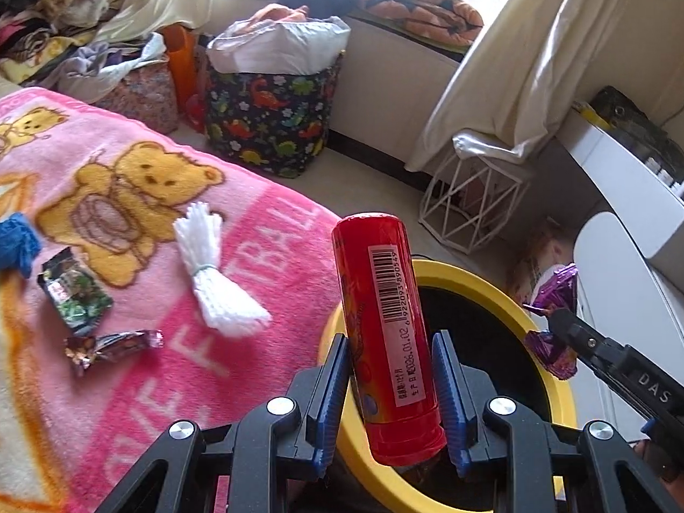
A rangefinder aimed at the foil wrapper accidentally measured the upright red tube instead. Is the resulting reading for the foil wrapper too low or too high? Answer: too low
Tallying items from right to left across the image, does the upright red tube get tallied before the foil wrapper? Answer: yes
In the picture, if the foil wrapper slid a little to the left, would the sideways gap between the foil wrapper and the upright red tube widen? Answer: yes
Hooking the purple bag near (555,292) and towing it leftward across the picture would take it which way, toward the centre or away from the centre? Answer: toward the centre
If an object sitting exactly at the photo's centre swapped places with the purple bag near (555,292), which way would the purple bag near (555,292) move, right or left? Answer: left
